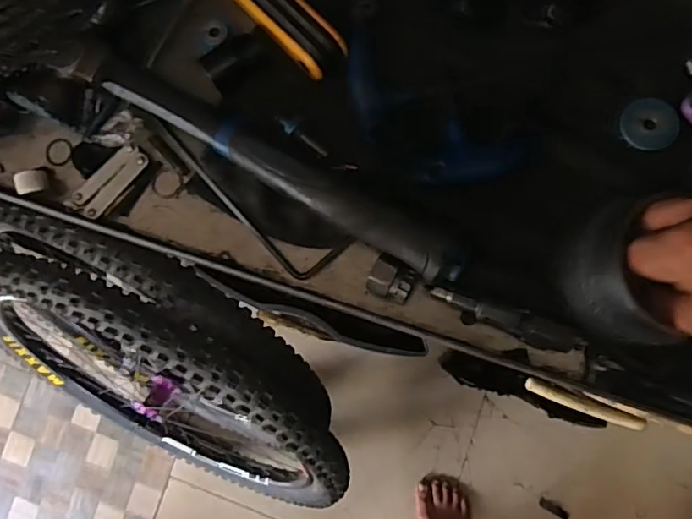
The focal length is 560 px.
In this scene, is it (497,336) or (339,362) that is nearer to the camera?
(497,336)

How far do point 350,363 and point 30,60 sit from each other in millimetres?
920

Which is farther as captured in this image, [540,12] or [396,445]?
[396,445]

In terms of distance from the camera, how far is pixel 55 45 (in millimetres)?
388

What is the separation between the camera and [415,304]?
1.272ft

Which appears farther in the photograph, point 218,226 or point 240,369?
point 240,369

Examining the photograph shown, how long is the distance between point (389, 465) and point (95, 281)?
77.1cm

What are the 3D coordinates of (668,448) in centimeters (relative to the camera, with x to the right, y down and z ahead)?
(64.8, 37.9, 111.7)

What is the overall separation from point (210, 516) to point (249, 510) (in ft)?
0.273

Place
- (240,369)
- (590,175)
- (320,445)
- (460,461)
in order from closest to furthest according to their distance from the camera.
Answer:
(590,175) < (240,369) < (320,445) < (460,461)

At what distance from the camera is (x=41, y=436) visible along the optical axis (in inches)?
50.79

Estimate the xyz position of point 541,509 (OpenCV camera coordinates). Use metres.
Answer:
(0.404, 0.515, 1.147)

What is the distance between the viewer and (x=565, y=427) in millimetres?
1160

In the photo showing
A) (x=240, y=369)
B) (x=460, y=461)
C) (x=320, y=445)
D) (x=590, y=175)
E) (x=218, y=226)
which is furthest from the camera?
(x=460, y=461)

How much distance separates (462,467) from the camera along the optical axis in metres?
1.167

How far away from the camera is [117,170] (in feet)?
1.365

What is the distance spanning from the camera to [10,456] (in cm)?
128.7

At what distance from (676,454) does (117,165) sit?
1.180m

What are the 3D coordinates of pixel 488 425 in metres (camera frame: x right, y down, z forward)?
(0.301, 0.352, 1.177)

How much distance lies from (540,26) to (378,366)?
35.07 inches

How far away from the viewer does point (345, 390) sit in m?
1.200

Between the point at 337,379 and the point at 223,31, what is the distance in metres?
0.891

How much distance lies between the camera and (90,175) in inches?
16.51
